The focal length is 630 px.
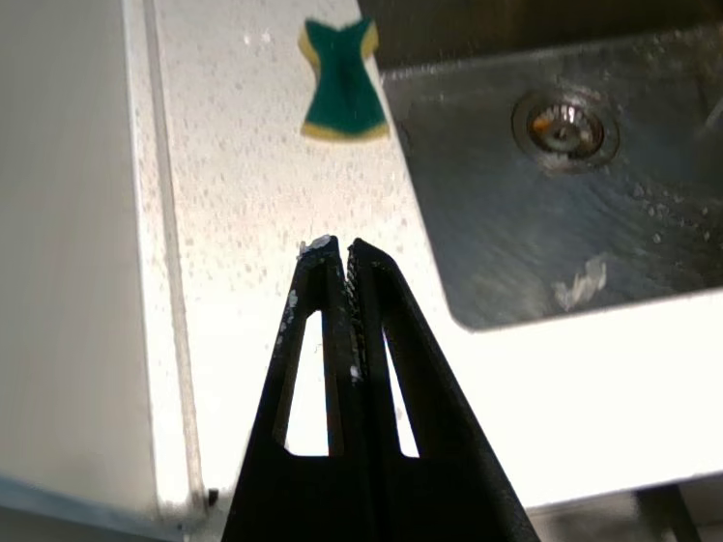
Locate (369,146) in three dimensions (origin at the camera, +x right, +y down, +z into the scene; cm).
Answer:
(0.4, -8.3, 42.0)

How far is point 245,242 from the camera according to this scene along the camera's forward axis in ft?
1.224

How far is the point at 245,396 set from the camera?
33.5 cm

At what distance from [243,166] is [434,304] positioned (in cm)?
14.8

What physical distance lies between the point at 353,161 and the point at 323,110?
4.2cm

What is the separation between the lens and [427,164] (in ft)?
2.338

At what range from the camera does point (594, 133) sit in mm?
747

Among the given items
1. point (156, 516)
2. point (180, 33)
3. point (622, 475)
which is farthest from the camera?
point (180, 33)

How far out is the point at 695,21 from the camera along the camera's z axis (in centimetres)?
80.1

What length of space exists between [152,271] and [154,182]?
5.6cm

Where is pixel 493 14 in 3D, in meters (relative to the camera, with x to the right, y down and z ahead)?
(0.143, -0.284, 0.714)

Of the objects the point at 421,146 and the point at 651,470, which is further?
the point at 421,146

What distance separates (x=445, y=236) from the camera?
0.674 meters

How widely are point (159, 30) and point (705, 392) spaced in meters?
0.415

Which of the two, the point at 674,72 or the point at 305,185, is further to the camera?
the point at 674,72

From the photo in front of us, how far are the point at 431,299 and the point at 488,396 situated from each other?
0.208 ft

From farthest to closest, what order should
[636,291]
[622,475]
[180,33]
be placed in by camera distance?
[636,291], [180,33], [622,475]

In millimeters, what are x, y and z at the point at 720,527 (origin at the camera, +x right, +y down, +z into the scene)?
(573, 415, 1052)

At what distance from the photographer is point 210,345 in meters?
0.343

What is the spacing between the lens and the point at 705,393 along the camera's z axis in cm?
37.5

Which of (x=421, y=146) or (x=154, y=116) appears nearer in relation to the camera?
(x=154, y=116)

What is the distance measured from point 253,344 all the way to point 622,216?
1.636 feet

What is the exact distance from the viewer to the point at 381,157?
41.7cm
